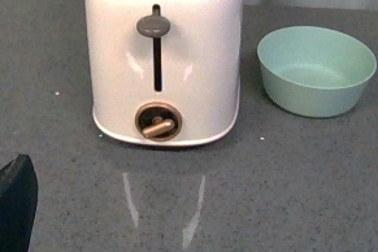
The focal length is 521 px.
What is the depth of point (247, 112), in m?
0.52
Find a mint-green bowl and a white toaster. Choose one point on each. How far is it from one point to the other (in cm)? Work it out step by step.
Mint-green bowl: pixel (316, 70), depth ~ 57.9 cm
White toaster: pixel (164, 42), depth ~ 39.5 cm
Gap in the image plane ~ 16.1 cm
Depth gap = 57.9 - 39.5 = 18.4 cm
Distance = sqrt(gap in the image plane**2 + depth gap**2) = sqrt(16.1**2 + 18.4**2) = 24.4 cm
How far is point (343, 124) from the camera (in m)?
0.51
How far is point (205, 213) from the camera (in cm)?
40.8
